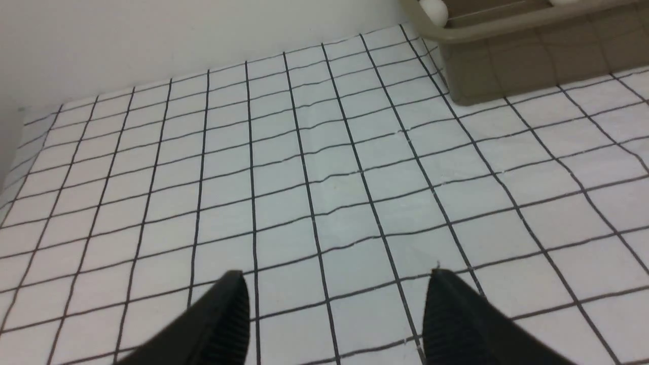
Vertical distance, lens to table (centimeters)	25.7
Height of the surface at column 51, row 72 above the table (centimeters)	4.0
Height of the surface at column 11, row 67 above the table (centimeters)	5.7
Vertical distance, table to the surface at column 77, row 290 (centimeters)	0.0
